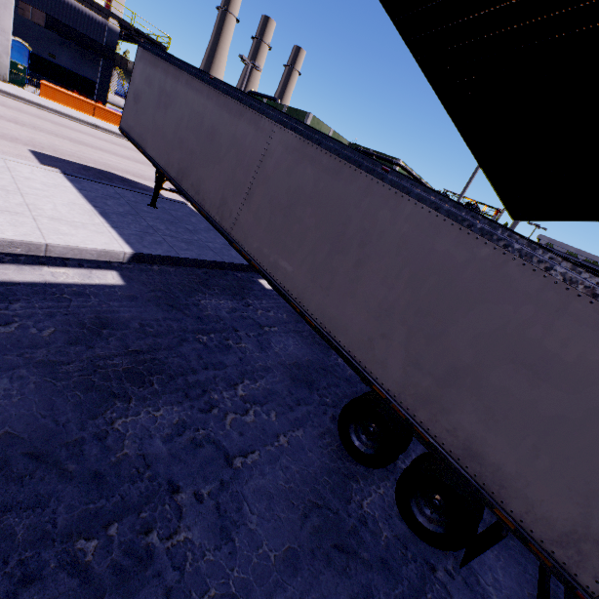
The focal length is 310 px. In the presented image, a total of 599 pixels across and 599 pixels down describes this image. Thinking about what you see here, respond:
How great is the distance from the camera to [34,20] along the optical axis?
24.9 m

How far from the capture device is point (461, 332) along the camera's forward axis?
4013mm

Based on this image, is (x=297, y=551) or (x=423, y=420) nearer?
(x=297, y=551)

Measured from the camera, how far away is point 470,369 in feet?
13.0

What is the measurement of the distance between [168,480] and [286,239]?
13.8 ft

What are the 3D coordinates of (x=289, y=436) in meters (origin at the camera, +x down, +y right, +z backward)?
(2.16, -0.16, -4.91)

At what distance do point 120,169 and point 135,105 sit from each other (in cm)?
459

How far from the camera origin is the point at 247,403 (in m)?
5.10

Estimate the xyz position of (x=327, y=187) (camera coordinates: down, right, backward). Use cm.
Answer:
(-192, 48, -535)

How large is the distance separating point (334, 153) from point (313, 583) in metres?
5.84

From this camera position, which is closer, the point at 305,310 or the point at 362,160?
the point at 362,160

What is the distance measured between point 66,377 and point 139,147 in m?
8.44

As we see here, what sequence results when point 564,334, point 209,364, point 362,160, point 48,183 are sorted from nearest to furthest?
point 564,334
point 362,160
point 209,364
point 48,183

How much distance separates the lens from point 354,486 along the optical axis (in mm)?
4680

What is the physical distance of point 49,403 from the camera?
3.68 m

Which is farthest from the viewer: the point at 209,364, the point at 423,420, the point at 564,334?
the point at 209,364

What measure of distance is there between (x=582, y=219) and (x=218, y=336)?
17503 millimetres

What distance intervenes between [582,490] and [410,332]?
241cm

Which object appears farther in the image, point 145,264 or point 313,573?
point 145,264

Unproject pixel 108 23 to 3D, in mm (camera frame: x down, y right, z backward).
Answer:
(-24614, -17002, -28091)

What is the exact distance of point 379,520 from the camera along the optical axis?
14.4ft

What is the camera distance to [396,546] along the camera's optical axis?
4.16 meters

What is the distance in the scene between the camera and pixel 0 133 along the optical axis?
11049 millimetres
